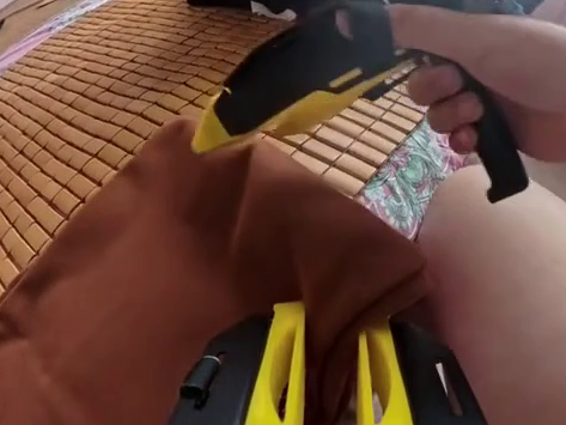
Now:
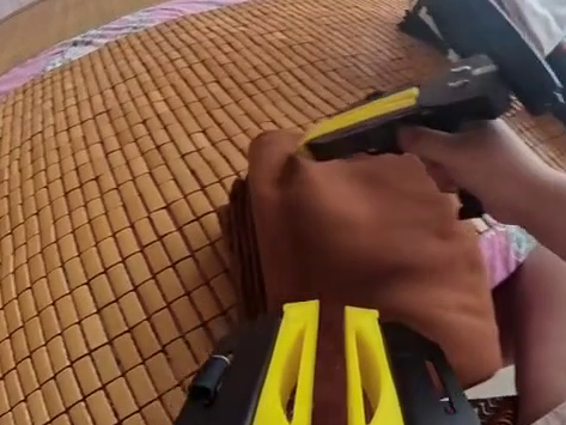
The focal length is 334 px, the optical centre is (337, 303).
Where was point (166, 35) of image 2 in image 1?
out of view
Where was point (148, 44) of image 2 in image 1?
out of view
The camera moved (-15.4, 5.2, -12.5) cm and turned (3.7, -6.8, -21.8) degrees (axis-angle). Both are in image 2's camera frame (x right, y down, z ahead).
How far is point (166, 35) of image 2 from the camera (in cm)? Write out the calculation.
Same point in image 1: out of view, so can't triangulate
Estimated depth ≈ 55.0 cm
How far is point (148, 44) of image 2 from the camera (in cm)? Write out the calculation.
Same point in image 1: out of view, so can't triangulate
Estimated depth ≈ 53.0 cm
